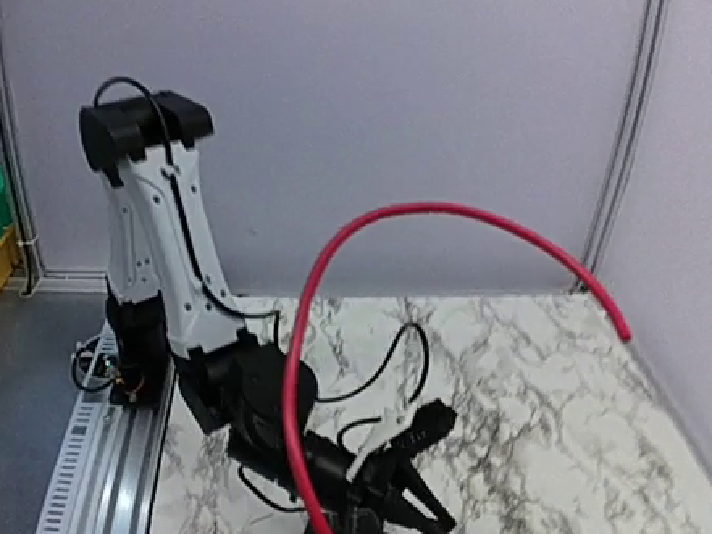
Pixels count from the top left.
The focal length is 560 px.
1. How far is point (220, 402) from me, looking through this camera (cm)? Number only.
44.9
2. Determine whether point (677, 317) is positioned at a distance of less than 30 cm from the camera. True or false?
false
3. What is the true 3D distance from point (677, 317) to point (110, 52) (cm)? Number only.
93.6
